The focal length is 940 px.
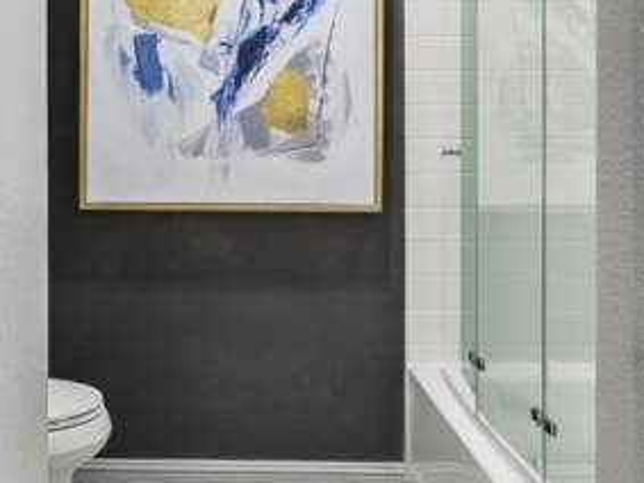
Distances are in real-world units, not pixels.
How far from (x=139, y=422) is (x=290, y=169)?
918 millimetres

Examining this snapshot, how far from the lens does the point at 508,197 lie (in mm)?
2358

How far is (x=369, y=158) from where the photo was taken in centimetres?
289

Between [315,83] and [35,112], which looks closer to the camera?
[35,112]

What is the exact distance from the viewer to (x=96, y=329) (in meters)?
2.92

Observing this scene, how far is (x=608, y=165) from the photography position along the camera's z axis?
3.80 feet

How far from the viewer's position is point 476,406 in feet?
8.37

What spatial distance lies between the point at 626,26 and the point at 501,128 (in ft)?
4.27

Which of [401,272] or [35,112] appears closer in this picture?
[35,112]

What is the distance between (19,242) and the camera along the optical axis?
1.43 m

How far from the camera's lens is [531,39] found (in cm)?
214

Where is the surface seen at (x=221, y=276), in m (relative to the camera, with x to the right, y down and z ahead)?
(-0.32, 0.11, 2.93)

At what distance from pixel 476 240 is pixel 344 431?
2.53 feet

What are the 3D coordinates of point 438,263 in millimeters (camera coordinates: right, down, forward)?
(347, 60, 2971)

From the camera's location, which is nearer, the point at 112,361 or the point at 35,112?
the point at 35,112

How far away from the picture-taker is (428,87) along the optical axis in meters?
2.90

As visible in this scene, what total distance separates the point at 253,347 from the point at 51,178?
2.70 ft

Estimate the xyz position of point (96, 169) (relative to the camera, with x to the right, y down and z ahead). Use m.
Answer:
(-0.69, -0.22, 2.82)

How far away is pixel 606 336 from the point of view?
1.19 m

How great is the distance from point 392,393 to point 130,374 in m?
0.81

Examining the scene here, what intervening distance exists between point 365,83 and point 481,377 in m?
0.93
